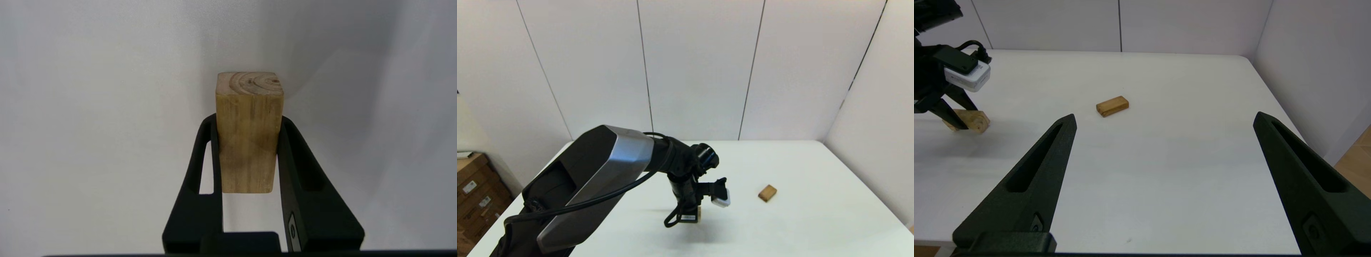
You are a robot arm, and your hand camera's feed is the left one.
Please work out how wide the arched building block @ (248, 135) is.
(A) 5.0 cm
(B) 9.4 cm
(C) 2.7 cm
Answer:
C
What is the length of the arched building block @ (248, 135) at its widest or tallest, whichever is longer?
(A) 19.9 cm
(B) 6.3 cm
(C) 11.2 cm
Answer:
B
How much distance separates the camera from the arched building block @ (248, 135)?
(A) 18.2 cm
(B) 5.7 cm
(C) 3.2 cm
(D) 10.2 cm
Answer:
D
